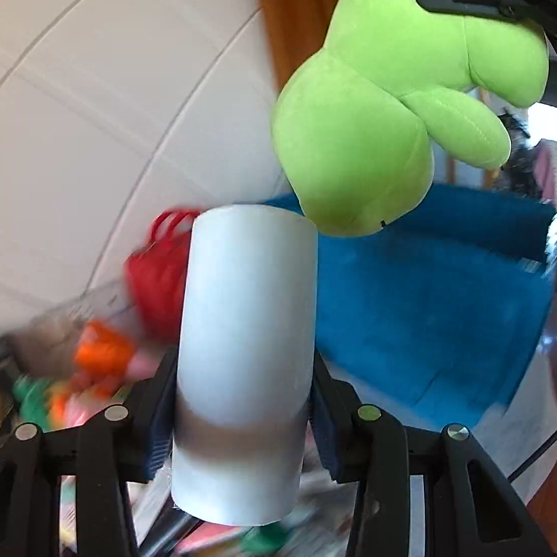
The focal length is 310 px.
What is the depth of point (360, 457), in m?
0.064
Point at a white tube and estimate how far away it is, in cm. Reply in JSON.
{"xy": [250, 294], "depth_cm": 9.1}
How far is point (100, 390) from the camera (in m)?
0.452
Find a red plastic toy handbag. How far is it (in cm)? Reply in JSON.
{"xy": [154, 268], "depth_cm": 61.3}
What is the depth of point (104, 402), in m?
0.366
